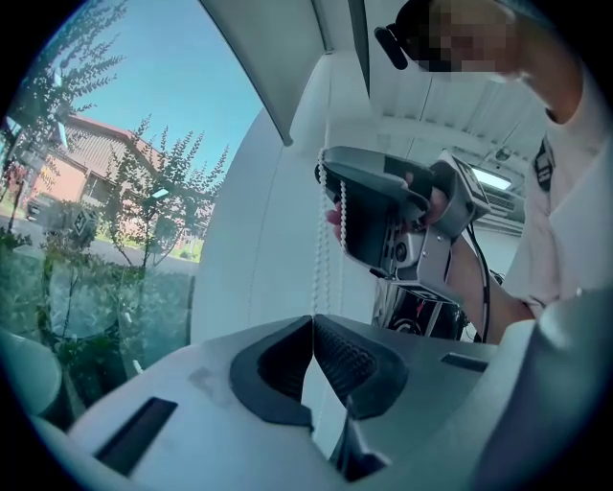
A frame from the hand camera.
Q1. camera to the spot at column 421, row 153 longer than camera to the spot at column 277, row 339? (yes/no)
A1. Yes

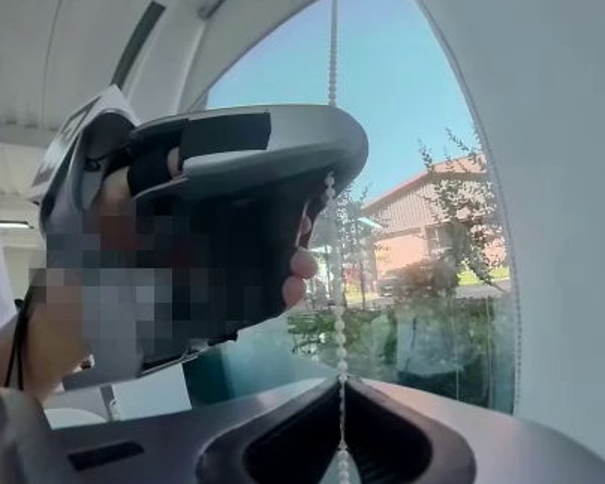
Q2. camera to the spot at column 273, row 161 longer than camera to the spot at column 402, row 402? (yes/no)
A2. Yes

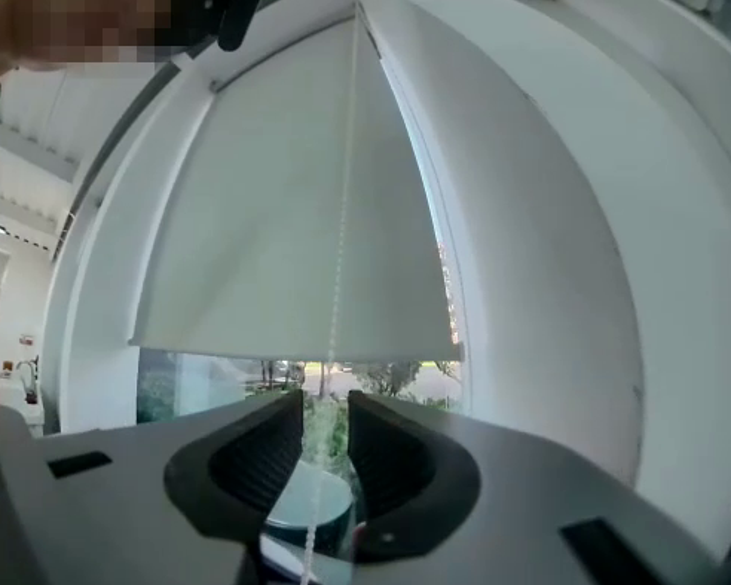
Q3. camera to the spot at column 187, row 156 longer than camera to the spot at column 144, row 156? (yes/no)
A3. Yes

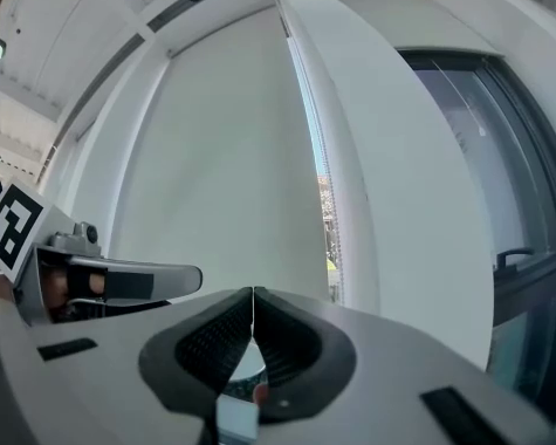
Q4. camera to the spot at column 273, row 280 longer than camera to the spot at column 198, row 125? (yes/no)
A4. No

